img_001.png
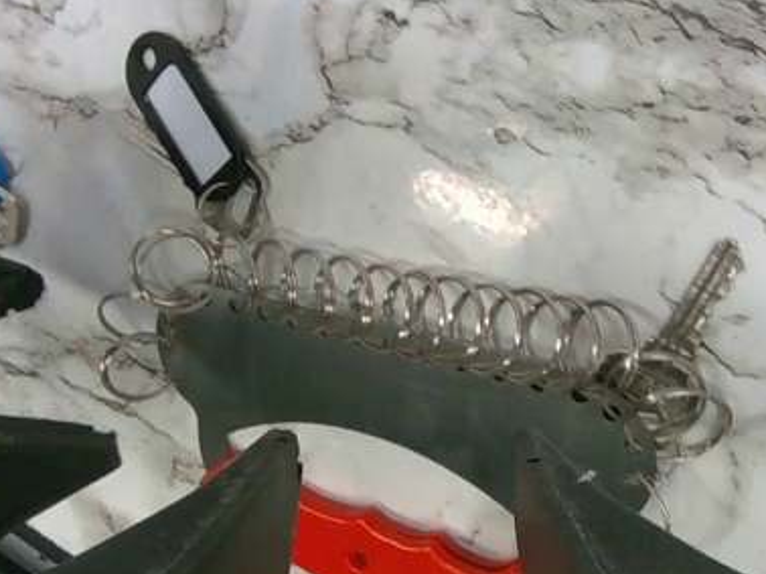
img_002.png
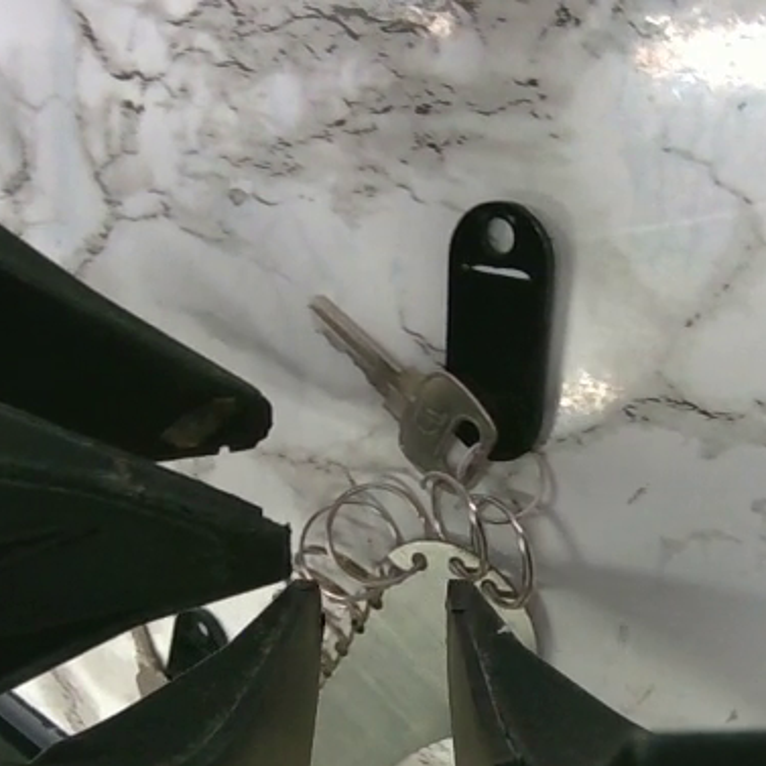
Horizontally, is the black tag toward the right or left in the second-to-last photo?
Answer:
left
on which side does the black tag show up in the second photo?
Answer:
right
